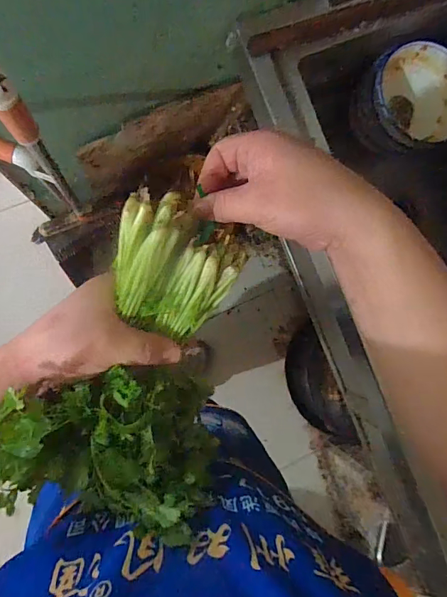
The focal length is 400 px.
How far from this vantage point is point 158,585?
255 millimetres

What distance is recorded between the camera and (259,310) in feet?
4.56

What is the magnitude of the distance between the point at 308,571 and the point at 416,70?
92.5 cm

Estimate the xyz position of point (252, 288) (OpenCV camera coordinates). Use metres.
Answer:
(0.093, -0.036, 1.393)

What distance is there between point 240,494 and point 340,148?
31.69 inches

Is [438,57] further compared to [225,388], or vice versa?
[225,388]

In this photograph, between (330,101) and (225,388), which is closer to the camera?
(330,101)

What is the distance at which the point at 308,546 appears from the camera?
0.30 meters

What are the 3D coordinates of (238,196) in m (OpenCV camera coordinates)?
(0.010, -0.073, 0.289)

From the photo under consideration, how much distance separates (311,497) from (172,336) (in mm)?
1346

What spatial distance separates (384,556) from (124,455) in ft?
3.98

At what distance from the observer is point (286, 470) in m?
1.44

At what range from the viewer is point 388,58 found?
2.597ft

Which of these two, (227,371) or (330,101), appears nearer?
(330,101)

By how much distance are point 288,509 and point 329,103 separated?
2.723 ft

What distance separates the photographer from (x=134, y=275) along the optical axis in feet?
0.94

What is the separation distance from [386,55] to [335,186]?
0.70 meters

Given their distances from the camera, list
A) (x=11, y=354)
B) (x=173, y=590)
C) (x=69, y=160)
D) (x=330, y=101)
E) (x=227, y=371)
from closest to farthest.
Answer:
(x=173, y=590), (x=11, y=354), (x=69, y=160), (x=330, y=101), (x=227, y=371)

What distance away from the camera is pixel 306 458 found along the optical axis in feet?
4.79

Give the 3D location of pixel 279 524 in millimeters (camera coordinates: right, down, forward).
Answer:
(41, 172, 319)

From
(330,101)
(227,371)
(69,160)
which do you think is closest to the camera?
(69,160)

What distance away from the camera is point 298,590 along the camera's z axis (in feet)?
0.85

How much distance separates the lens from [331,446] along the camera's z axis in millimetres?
1423
